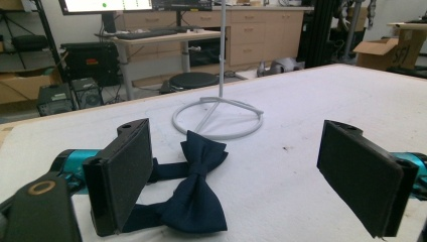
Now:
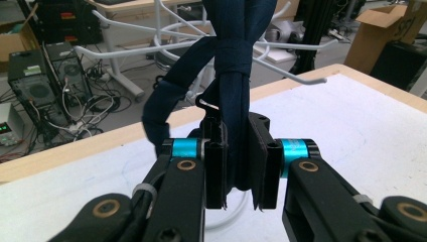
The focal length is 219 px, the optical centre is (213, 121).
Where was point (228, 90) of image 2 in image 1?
moved
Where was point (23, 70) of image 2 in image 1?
[51, 96]
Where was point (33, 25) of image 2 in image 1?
[61, 71]
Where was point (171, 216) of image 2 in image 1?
on the gripper
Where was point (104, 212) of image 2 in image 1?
on the gripper
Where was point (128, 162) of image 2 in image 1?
[150, 108]
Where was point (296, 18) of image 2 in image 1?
[298, 59]
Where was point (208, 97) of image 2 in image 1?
moved
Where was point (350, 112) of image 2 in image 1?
[354, 82]
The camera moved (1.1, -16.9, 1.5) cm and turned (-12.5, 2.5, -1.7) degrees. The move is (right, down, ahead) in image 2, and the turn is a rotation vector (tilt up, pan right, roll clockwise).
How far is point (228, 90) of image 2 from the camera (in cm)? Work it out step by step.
In image 1: it moved, so can't triangulate
Estimated depth ≈ 8.8 cm
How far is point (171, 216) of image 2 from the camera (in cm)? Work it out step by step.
In image 1: it moves with the camera, so can't triangulate
Estimated depth ≈ 5.1 cm
